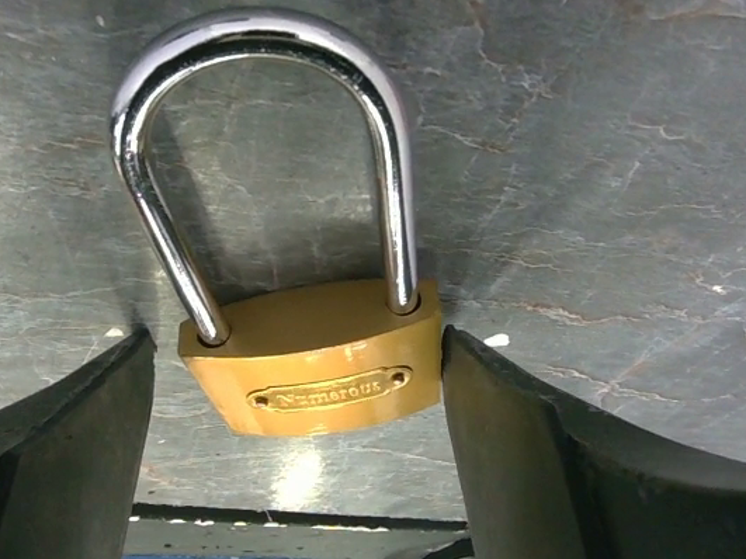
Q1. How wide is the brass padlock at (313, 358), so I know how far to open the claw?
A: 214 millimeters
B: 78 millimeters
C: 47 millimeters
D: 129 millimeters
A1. C: 47 millimeters

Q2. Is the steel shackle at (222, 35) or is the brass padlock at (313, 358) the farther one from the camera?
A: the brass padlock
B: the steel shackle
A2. A: the brass padlock

